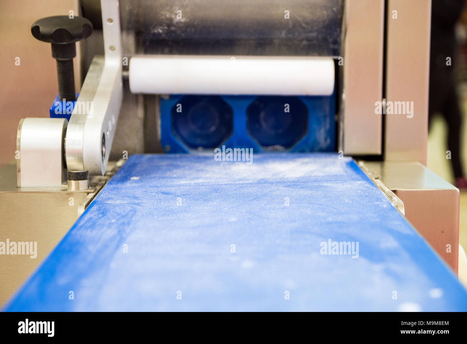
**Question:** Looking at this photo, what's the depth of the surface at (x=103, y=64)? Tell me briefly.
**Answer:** The range from the camera to the surface at (x=103, y=64) is 74.4 cm.

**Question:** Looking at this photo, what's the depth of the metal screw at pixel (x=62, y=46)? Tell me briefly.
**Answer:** The range from the camera to the metal screw at pixel (x=62, y=46) is 66.8 cm.

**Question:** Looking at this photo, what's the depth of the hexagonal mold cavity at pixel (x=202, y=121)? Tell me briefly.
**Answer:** The range from the camera to the hexagonal mold cavity at pixel (x=202, y=121) is 81.3 cm.

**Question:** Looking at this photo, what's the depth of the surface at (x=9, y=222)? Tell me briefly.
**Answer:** The range from the camera to the surface at (x=9, y=222) is 63.3 cm.

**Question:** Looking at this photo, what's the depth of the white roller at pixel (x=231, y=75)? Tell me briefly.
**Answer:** The range from the camera to the white roller at pixel (x=231, y=75) is 74.3 cm.

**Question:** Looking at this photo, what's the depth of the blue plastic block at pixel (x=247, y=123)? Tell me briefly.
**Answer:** The range from the camera to the blue plastic block at pixel (x=247, y=123) is 81.9 cm.

